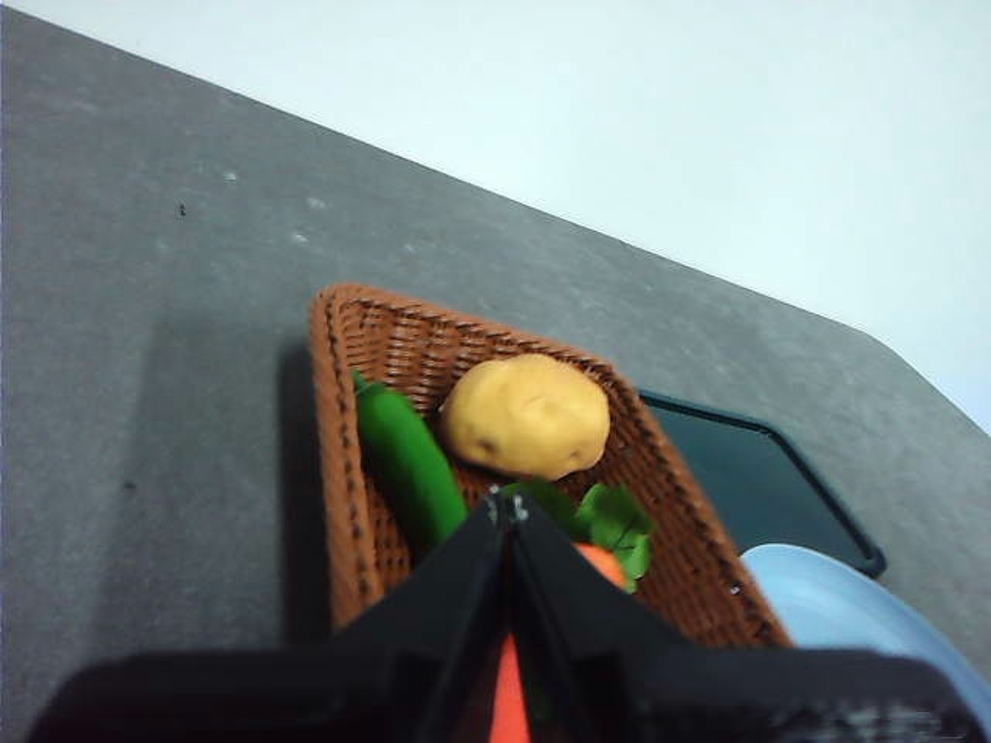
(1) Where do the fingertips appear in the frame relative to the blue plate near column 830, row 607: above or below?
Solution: above
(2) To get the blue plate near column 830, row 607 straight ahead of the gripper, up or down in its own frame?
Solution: down
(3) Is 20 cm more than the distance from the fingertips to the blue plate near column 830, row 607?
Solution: no
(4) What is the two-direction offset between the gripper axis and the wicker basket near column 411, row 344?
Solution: left: 5 cm, then down: 4 cm
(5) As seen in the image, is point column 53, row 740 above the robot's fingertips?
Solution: no
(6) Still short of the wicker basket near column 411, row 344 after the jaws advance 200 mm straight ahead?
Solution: yes
